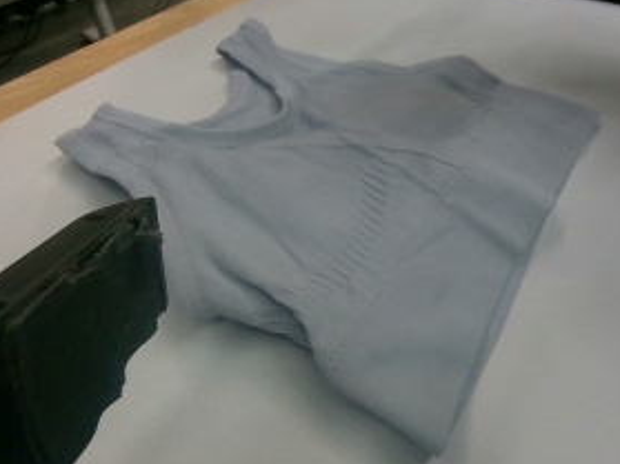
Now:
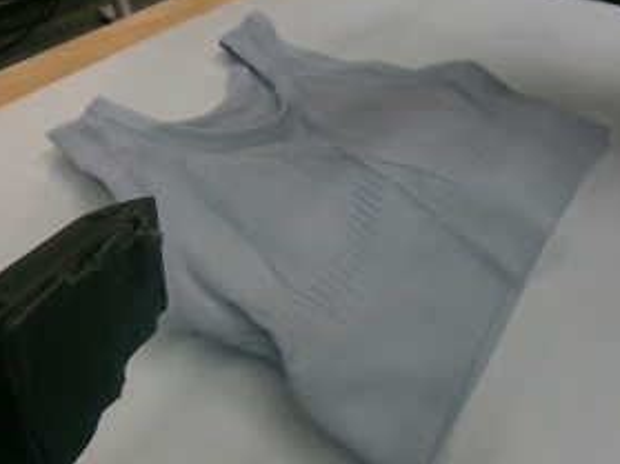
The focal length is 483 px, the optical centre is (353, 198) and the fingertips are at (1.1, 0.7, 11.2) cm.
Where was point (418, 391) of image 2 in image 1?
[438, 358]
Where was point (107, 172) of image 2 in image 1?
[120, 171]
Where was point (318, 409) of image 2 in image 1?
[345, 379]
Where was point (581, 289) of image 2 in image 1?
[583, 262]
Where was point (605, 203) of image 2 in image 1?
[601, 181]
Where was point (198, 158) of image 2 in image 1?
[209, 154]
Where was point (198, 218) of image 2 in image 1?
[214, 209]
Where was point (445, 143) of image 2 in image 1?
[443, 131]
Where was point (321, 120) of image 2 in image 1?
[322, 116]
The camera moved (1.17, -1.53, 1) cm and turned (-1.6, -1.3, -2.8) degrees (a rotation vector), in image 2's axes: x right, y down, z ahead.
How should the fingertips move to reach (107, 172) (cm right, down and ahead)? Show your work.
Same point in image 1: (120, 171)
Lens distortion: small
Corrected for the turn = (120, 171) rotated by (1.6, 1.3, 2.8) degrees = (135, 147)
Shift in x = 135 - 107 = 28 px
Pixels from centre = 135 - 353 = -218 px
Depth = (focal length · move right - pixels from centre · move ahead) / shift = (483 · 1.17 - (-218) · 1) / 28 = (565.11 - (-218)) / 28 = 783.11 / 28 = 28.0 cm
Right of the camera = (x - centre x) · depth / focal length = (107 - 353) · 28.0 / 483 = -14.3 cm
Down from the camera = (y - centre y) · depth / focal length = (172 - 198) · 28.0 / 483 = -1.5 cm
From the fingertips = (right, down, depth) - fingertips = (-14.3, -1.5, 28.0) - (1.1, 0.7, 11.2) = (-15.4, -2.2, 16.8) cm
Would the fingertips close on that exact spot? no
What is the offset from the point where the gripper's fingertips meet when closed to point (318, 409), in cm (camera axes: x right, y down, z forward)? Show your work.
Same point in image 1: (345, 379)
Lens distortion: small
Corrected for the turn = (345, 379) rotated by (1.6, 1.3, 2.8) degrees = (348, 363)
Shift in y = 363 - 409 = -46 px
Pixels from centre = 363 - 198 = 165 px
Depth = (focal length · move down - pixels from centre · move ahead) / shift = (483 · (-1.53) - 165 · 1) / (-46) = (-738.99 - 165) / (-46) = -903.99 / (-46) = 19.7 cm
Right of the camera = (x - centre x) · depth / focal length = (318 - 353) · 19.7 / 483 = -1.4 cm
Down from the camera = (y - centre y) · depth / focal length = (409 - 198) · 19.7 / 483 = 8.6 cm
From the fingertips = (right, down, depth) - fingertips = (-1.4, 8.6, 19.7) - (1.1, 0.7, 11.2) = (-2.5, 7.9, 8.5) cm
Would the fingertips close on that exact spot? no
